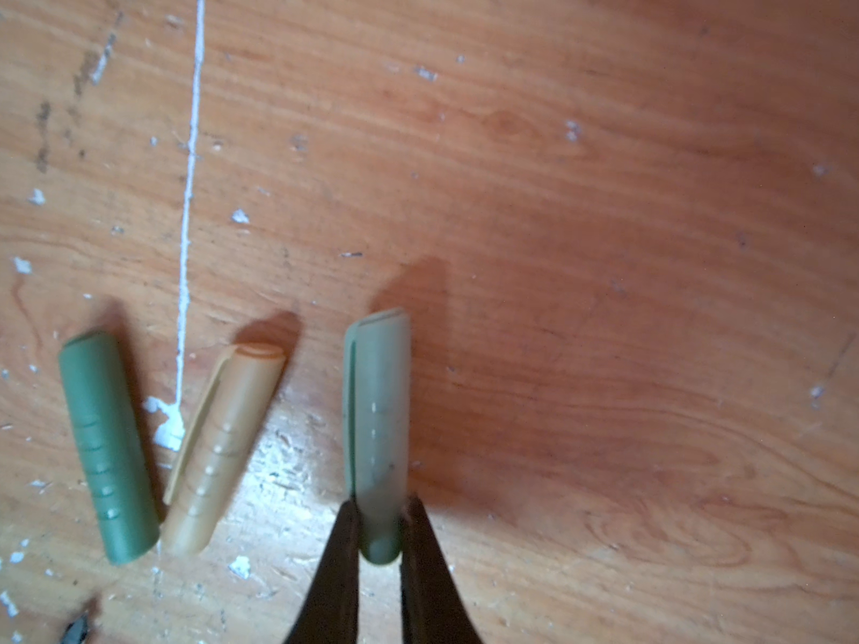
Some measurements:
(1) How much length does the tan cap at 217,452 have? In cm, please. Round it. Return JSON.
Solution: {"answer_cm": 6}
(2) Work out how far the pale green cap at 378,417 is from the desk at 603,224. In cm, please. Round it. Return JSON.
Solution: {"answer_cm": 7}
